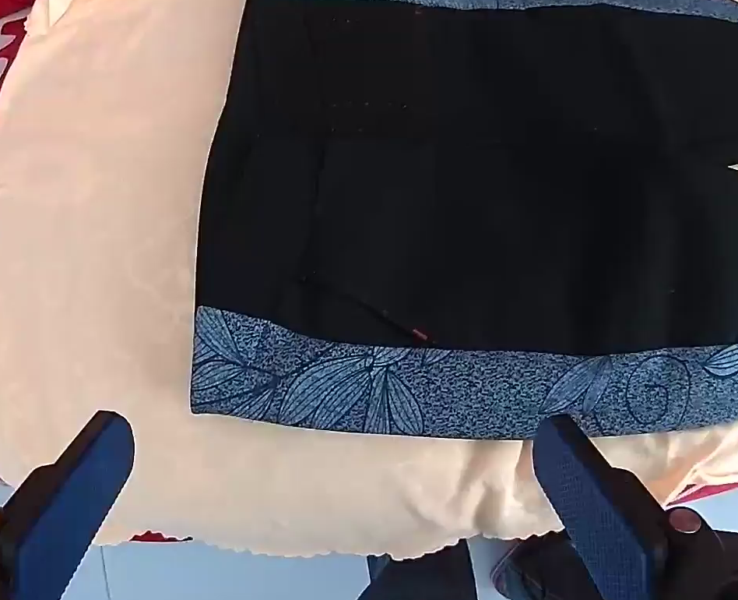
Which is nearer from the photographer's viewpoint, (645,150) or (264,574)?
(645,150)

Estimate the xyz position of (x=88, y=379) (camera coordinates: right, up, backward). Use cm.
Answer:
(-17.6, -5.3, -26.4)

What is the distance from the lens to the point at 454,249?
0.254 meters

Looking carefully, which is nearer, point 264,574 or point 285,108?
point 285,108

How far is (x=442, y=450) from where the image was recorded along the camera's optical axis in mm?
263

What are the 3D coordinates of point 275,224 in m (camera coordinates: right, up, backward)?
(-0.050, 0.041, -0.251)

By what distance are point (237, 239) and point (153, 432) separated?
0.421 ft

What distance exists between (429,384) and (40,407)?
0.256 metres

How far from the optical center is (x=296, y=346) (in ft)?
0.794

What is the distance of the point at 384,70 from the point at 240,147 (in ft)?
0.362

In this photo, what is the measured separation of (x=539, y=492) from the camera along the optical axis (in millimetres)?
273

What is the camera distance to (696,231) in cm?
24.1

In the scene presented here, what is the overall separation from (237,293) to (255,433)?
0.268 ft

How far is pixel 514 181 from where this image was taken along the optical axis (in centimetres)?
26.6

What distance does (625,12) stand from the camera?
0.286 metres

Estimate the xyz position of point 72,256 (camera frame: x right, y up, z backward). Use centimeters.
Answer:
(-19.8, 2.7, -27.6)

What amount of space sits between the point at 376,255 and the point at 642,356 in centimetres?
16.0

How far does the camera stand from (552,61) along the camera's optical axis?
0.288 m

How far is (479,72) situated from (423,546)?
318 mm

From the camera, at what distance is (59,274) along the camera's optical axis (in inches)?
10.82
